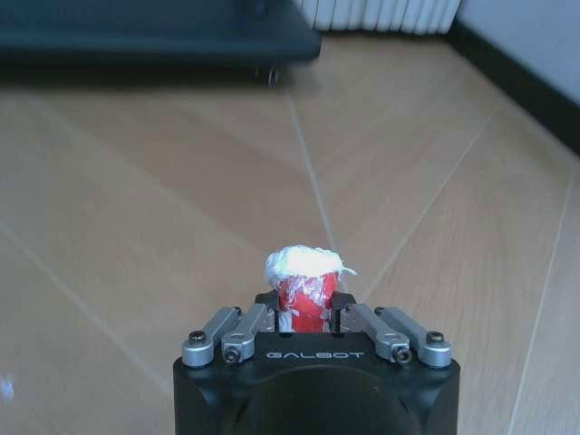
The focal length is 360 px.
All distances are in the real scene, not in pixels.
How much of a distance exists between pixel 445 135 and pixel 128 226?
1.592ft

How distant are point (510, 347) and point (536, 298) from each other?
0.07 meters

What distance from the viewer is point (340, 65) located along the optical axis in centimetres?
70.1

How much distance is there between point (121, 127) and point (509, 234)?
514 mm

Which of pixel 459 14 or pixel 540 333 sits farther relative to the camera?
pixel 459 14

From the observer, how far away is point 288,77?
2.103ft

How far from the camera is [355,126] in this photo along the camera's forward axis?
1.801ft

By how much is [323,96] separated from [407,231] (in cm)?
31.1

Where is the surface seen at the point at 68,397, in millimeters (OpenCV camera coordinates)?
(-153, 125, 249)

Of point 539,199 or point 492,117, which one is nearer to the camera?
point 539,199

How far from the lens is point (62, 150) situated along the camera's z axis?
0.43 meters

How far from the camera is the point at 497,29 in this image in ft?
2.36

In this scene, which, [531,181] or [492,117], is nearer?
[531,181]

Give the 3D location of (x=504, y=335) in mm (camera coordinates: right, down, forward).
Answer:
(202, 106, 325)

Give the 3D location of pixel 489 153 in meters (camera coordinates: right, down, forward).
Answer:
(0.315, -0.105, 0.543)

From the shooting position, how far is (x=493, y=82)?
2.399 feet

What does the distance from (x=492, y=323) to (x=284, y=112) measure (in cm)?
39.7

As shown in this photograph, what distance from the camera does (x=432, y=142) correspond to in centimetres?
54.5

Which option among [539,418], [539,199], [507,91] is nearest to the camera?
[539,418]

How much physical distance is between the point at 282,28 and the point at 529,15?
0.47 metres

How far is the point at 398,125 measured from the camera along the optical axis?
1.861 feet

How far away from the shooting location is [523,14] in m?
0.66

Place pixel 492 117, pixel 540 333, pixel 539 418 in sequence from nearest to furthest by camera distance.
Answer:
pixel 539 418 < pixel 540 333 < pixel 492 117
